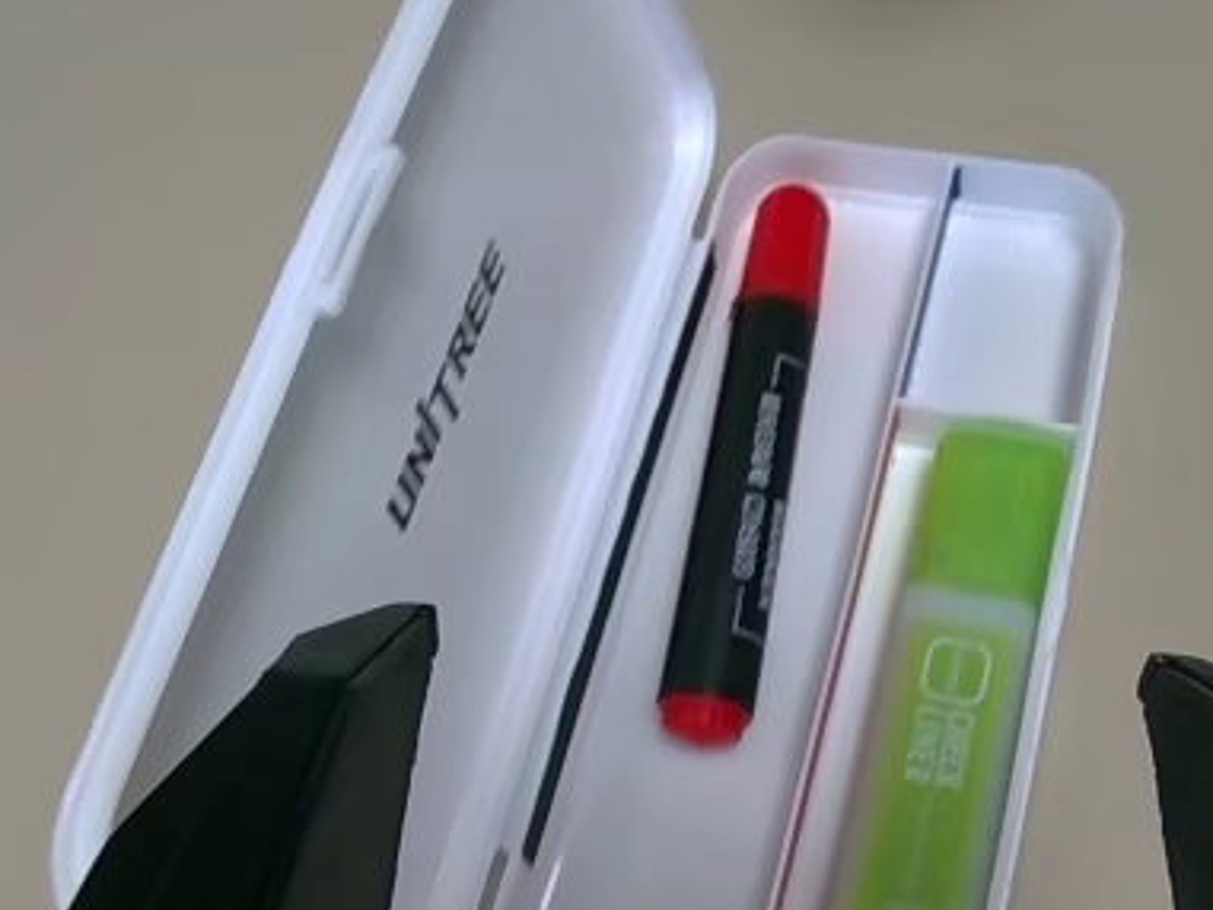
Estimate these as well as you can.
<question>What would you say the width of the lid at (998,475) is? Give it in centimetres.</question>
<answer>2.5</answer>
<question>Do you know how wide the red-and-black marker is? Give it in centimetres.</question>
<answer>1.6</answer>
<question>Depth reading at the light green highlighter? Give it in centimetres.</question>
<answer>22.2</answer>
